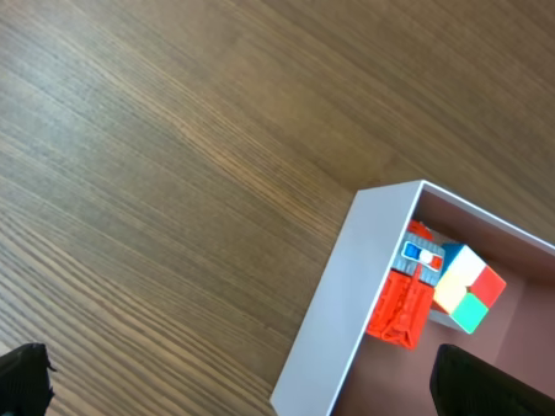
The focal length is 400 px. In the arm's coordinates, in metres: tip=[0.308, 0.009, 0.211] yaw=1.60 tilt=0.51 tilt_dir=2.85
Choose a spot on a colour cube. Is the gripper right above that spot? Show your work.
Colour cube: at (470, 287)
Spot straight below the gripper: (192, 272)
Offset right in the picture ≈ 0.208 m
Offset up in the picture ≈ -0.009 m
Picture right, in the arm's axes = (cos(yaw), sin(yaw)) = (cos(1.60), sin(1.60)) = (-0.029, 1.000)
Picture up, in the arm's axes = (-sin(yaw), cos(yaw)) = (-1.000, -0.029)
Move = offset right * picture right + offset up * picture up = 0.208 * (-0.029, 1.000) + (-0.009) * (-1.000, -0.029) = (0.003, 0.208) m
New position = tip + move = (0.308, 0.009) + (0.003, 0.208) = (0.311, 0.217) m
Length of the move = sqrt(0.003^2 + 0.208^2) = 0.208 m
Lined up (within 0.02 m)? 0.208 >= 0.02, so no
